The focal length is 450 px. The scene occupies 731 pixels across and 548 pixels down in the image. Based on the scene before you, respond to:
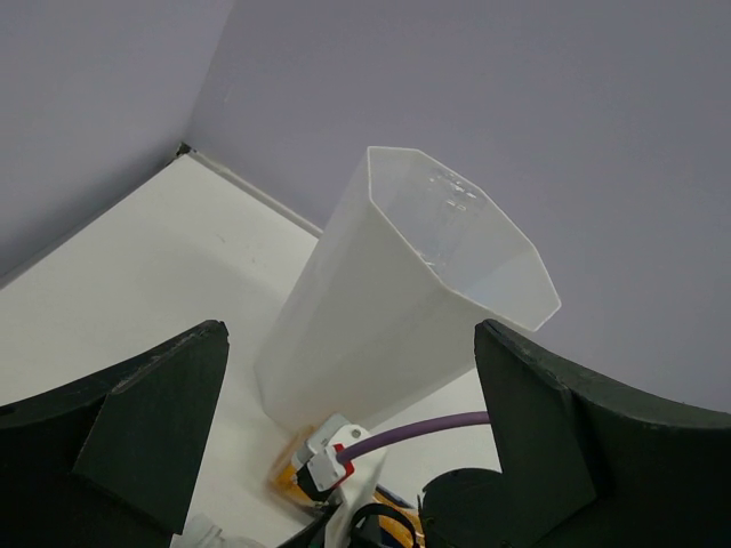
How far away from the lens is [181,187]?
0.651 meters

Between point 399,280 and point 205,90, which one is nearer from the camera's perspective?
point 399,280

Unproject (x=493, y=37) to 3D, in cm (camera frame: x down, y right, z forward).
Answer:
(-31.7, 16.3, 57.6)

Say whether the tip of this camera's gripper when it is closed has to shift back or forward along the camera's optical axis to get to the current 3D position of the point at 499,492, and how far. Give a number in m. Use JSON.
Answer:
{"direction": "forward", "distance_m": 0.075}

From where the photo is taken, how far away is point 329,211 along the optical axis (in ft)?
2.542

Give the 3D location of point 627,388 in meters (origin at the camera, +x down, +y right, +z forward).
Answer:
(0.022, 0.052, 0.089)

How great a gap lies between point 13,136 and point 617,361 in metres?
0.960

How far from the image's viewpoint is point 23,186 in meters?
0.418

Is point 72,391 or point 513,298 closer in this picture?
point 72,391

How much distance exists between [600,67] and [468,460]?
551 millimetres

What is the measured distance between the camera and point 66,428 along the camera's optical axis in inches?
2.76

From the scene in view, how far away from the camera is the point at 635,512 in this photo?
0.066m

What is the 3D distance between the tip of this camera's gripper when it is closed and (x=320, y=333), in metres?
0.249

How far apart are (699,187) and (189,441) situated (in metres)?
0.767

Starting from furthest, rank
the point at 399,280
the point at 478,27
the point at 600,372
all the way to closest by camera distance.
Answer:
the point at 600,372 > the point at 478,27 > the point at 399,280

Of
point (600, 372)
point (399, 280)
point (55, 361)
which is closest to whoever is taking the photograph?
point (399, 280)

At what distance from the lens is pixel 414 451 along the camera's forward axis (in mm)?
570

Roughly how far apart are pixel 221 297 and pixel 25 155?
0.243 metres

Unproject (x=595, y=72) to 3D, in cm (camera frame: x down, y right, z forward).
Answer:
(-27.2, 29.7, 57.9)

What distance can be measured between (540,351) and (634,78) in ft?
2.041

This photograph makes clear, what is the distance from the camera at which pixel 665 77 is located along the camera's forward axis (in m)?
0.570

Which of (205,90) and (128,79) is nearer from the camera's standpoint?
(128,79)

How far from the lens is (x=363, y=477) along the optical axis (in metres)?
0.284

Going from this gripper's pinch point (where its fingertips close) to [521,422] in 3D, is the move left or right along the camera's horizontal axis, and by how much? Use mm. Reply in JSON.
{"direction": "right", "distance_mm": 43}

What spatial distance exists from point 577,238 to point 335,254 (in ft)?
1.686

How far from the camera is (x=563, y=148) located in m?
0.644

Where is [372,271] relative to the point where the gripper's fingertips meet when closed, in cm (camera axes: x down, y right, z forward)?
(-2.3, 0.9, 18.5)
